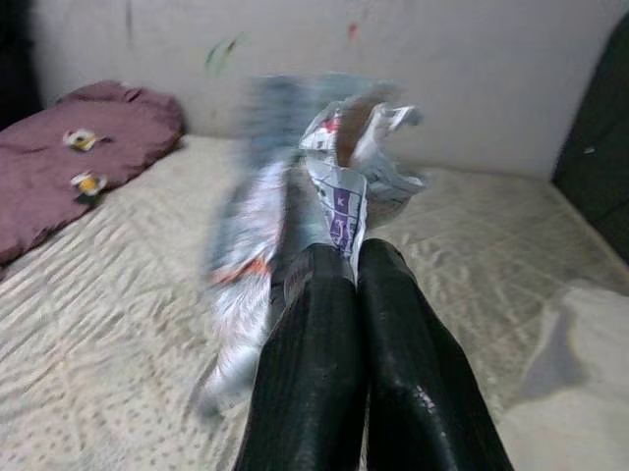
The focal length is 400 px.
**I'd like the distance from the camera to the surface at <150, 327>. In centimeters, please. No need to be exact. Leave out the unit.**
63

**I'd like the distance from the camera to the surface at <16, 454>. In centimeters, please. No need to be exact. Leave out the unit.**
46

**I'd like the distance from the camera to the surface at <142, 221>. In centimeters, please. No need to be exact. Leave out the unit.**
89

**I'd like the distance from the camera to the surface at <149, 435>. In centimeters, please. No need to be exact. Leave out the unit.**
48

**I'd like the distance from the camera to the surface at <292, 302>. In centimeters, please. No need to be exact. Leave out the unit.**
8

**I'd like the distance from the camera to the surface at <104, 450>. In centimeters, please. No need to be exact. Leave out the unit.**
46

